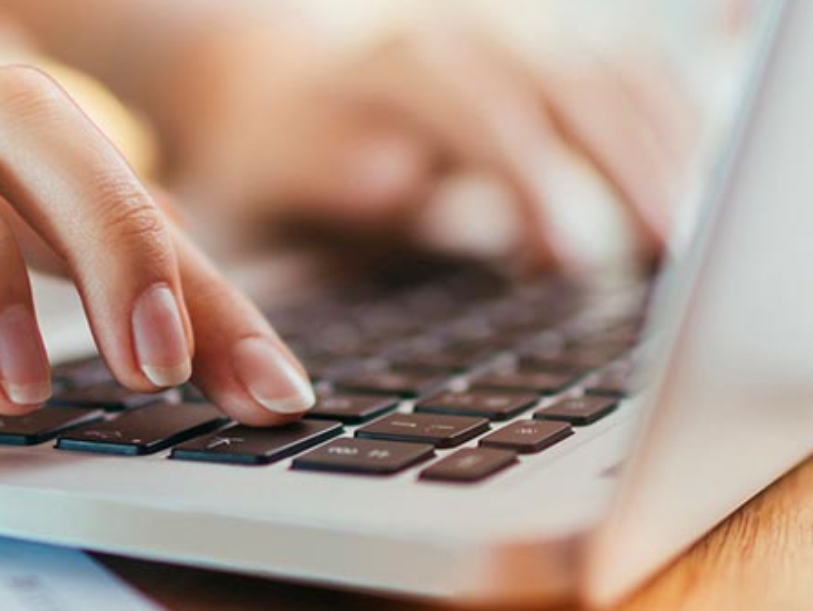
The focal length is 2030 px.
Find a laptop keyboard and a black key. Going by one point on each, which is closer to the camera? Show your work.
Laptop keyboard: pixel (369, 383), depth ≈ 32.6 cm
Black key: pixel (143, 429), depth ≈ 28.8 cm
Compare the depths: 28.8 < 32.6
Answer: black key
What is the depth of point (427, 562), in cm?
23.3
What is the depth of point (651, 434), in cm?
23.2
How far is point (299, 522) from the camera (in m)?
0.24
